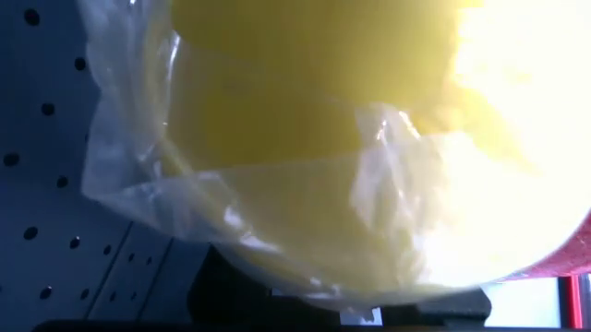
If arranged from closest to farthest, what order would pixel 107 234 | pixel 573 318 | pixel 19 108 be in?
pixel 19 108, pixel 107 234, pixel 573 318

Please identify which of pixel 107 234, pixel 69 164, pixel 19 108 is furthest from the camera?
pixel 107 234

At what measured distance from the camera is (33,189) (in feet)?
0.413

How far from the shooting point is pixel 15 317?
0.429 feet

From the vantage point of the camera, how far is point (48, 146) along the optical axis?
0.128 metres

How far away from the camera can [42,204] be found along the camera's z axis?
0.131m

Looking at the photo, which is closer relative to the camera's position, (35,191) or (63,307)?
(35,191)

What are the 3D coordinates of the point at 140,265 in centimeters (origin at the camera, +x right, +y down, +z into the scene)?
(-10.6, 6.6, 20.6)

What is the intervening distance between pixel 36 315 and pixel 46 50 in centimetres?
12.0

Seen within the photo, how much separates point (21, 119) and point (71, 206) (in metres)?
0.048

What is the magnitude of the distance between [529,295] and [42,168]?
0.299 m

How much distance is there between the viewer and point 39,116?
0.122m

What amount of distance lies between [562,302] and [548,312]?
12 mm

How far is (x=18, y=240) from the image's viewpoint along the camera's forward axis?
0.410 feet

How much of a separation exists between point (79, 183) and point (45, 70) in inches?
2.13

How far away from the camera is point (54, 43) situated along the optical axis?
122 millimetres

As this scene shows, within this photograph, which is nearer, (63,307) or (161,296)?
(63,307)

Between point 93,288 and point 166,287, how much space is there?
0.204 feet

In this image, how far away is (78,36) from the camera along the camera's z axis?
0.131 metres

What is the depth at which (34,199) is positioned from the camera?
12.7cm

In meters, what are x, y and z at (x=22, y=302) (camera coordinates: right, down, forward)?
(-0.120, 0.059, 0.132)

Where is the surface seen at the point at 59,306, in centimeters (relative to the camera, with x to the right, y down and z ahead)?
(-11.9, 7.0, 15.1)
